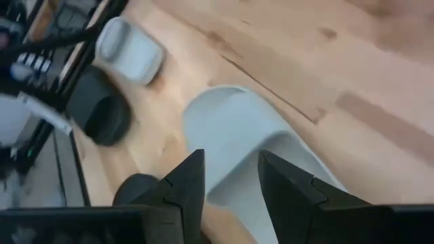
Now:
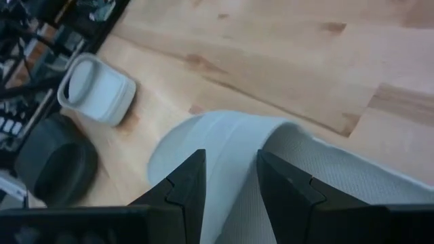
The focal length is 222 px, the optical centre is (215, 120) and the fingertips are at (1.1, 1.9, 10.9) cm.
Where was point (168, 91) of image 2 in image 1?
[191, 62]
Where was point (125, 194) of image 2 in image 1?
[155, 143]
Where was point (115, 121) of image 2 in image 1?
[146, 81]
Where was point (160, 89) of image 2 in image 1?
[184, 59]
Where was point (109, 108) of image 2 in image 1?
[141, 71]
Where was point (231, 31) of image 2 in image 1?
[250, 17]
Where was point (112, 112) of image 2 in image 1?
[143, 74]
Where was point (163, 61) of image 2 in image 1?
[187, 32]
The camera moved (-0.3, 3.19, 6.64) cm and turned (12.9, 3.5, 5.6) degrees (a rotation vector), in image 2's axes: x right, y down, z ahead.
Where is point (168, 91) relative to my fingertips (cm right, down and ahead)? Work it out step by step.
Same point in image 1: (191, 62)
Lens distortion: small
Corrected for the turn = (191, 62) rotated by (-12.9, -3.5, -5.6) degrees = (175, 116)
Disparity in y = 116 - 91 = 25 px
Pixels from centre = 116 - 120 = -4 px
Depth = (focal length * move down - pixels from centre * move ahead) / disparity = (222 * 3.19 - (-4) * 6.64) / 25 = (708.18 - (-26.56)) / 25 = 734.74 / 25 = 29.4 cm
Right of the camera = (x - centre x) * depth / focal length = (168 - 215) * 29.4 / 222 = -6.2 cm
Down from the camera = (y - centre y) * depth / focal length = (91 - 120) * 29.4 / 222 = -3.8 cm
Offset = (right, down, depth) - fingertips = (-6.2, -3.8, 29.4) - (1.1, 1.9, 10.9) = (-7.3, -5.7, 18.5) cm
Would the fingertips close on that exact spot? no
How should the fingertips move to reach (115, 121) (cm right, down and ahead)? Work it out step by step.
Same point in image 1: (146, 81)
Lens distortion: small
Corrected for the turn = (146, 81) rotated by (-12.9, -3.5, -5.6) degrees = (131, 139)
Disparity in y = 139 - 121 = 18 px
Pixels from centre = 139 - 120 = 19 px
Depth = (focal length * move down - pixels from centre * move ahead) / disparity = (222 * 3.19 - 19 * 6.64) / 18 = (708.18 - 126.16) / 18 = 582.02 / 18 = 32.3 cm
Right of the camera: about -14.7 cm
Down from the camera: about 0.1 cm
Offset = (right, down, depth) - fingertips = (-14.7, 0.1, 32.3) - (1.1, 1.9, 10.9) = (-15.8, -1.8, 21.4) cm
Would the fingertips close on that exact spot? no
